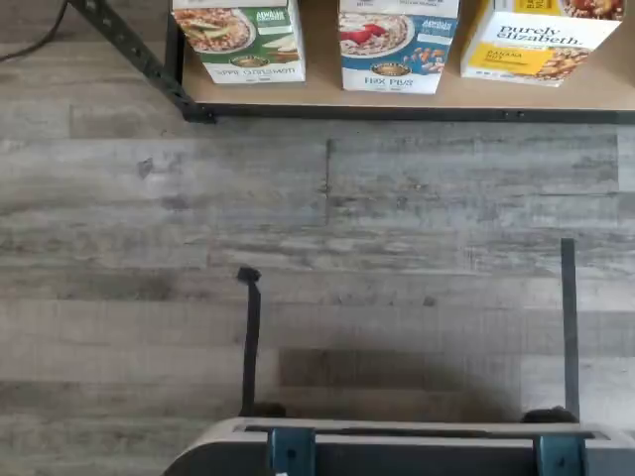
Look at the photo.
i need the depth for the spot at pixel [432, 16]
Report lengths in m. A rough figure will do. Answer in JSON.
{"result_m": 0.62}
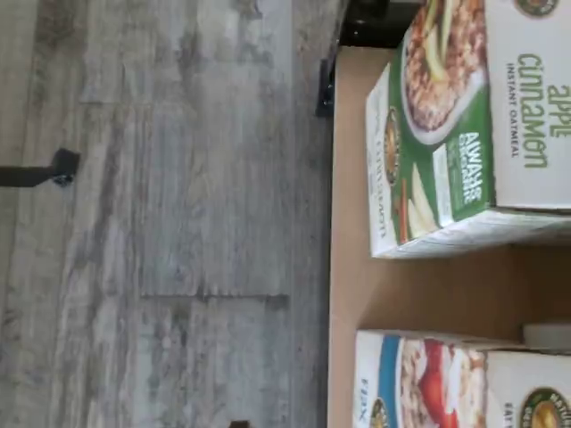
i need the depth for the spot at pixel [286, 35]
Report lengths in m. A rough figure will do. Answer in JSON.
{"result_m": 0.53}
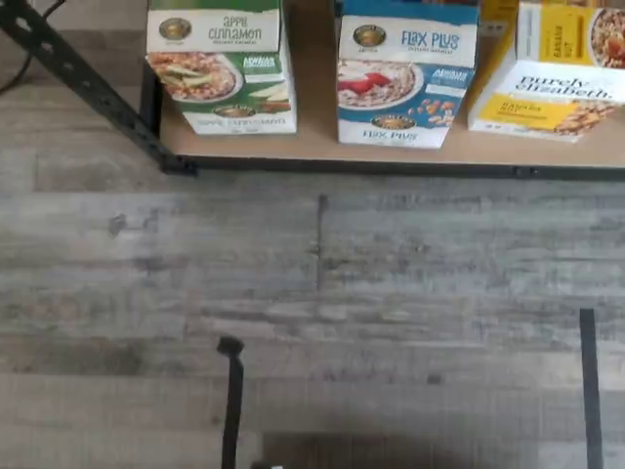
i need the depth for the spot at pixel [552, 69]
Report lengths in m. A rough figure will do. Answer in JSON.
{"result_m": 0.54}
